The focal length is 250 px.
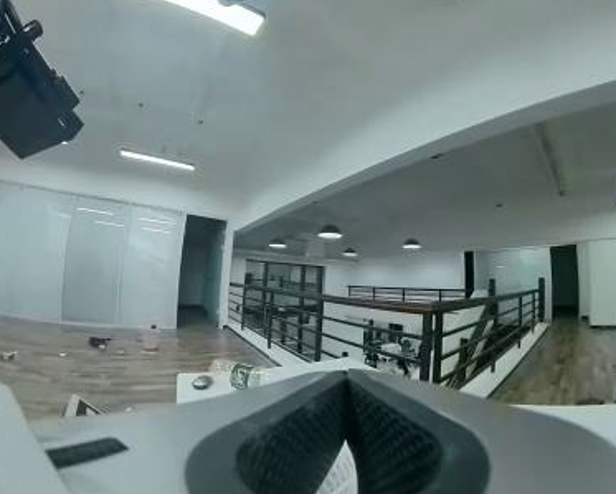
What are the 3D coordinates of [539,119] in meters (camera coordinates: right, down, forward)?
(1.338, -0.762, 0.985)

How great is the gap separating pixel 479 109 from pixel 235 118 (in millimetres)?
3508

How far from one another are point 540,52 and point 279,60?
2.54 meters

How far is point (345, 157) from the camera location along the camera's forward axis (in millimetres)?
2330

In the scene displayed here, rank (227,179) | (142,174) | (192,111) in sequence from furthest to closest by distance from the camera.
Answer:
(227,179) > (142,174) > (192,111)

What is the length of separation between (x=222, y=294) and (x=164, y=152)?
2938mm

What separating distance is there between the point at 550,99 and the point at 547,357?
3.46m

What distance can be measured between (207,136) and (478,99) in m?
4.29

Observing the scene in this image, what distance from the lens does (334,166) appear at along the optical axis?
2.49 meters

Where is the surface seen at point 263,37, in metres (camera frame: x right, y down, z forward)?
(-0.537, -2.171, 2.141)

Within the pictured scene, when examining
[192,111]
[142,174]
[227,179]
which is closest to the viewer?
[192,111]

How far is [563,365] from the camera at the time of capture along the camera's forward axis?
6.431ft

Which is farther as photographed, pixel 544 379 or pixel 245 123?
pixel 245 123

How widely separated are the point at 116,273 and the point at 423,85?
516.2 cm

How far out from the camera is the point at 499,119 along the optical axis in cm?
110.9

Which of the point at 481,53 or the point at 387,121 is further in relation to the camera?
the point at 387,121

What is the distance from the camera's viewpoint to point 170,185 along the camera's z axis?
447.7 cm

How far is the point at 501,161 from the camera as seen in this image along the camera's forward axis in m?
3.36

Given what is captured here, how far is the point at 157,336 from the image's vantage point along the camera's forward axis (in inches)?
148.89

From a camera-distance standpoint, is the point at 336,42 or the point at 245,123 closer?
the point at 336,42

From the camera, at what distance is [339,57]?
2297mm

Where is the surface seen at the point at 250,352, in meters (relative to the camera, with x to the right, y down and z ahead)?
(-0.848, 1.500, 3.426)

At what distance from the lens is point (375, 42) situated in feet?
6.61
